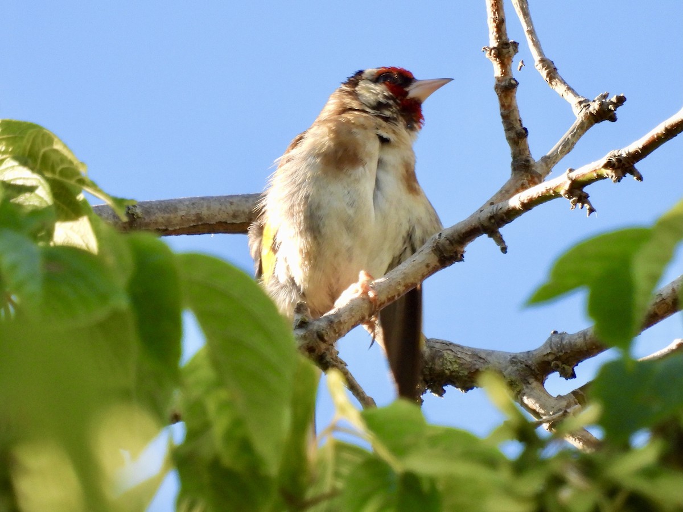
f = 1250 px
which of the bird and the spot at (173, 360) does the camera see from farther away
The bird
Depth reading at the spot at (381, 415)? [millimetres]
190 millimetres
How do the spot at (365, 157) and the spot at (165, 279) compare, which is closer to the camera?
The spot at (165, 279)
Calculate the distance from the spot at (165, 279) to the spot at (365, 157). [millimetres]
257 millimetres
